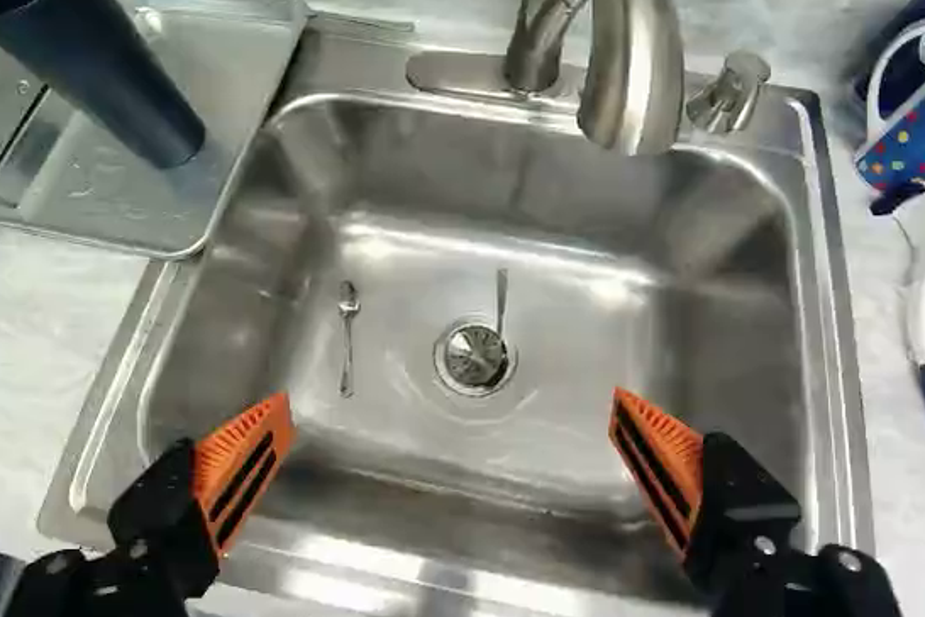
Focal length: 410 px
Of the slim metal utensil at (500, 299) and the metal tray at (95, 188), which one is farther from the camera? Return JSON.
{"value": "slim metal utensil"}
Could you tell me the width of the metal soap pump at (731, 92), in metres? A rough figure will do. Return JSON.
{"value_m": 0.05}
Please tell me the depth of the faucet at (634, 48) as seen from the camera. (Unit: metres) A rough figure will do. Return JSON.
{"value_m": 0.19}
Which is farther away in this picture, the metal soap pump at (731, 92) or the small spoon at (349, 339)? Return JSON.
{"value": "small spoon"}
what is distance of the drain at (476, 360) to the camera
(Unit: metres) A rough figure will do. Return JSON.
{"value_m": 0.54}
